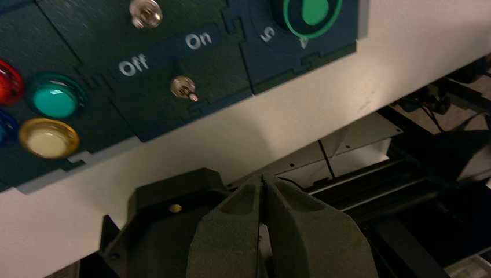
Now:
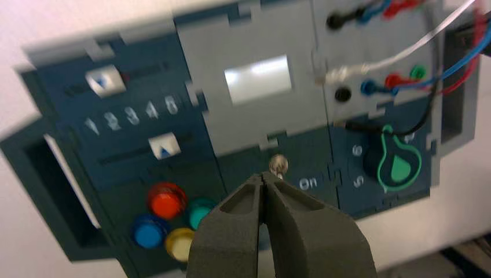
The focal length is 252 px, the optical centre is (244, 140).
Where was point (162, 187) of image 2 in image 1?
out of view
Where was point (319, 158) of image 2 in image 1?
[206, 1]
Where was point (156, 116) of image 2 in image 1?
out of view
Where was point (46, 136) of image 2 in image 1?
out of view
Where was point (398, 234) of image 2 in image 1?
[335, 105]
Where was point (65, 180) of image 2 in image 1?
out of view
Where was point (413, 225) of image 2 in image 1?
[350, 93]
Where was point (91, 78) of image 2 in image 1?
out of view
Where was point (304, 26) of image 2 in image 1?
out of view
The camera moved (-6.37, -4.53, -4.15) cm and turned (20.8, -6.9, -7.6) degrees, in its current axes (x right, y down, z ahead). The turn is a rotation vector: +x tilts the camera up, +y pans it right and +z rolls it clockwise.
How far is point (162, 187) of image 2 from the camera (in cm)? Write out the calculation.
Same point in image 1: out of view, so can't triangulate
Depth by eye: about 20.8 cm
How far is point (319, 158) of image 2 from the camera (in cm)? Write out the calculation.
Same point in image 1: (206, 1)
Lens distortion: small
Without the rotation = (206, 1) rotated by (-20.8, 6.9, 7.6) degrees = (250, 103)
Shift in x = 250 - 319 = -69 px
Pixels from centre = 250 - 244 = 6 px
Depth = (focal length * move right - pixels from centre * move ahead) / shift = (252 * (-6.37) - 6 * (-4.15)) / (-69) = (-1605.24 - (-24.9)) / (-69) = -1580.34 / (-69) = 22.9 cm
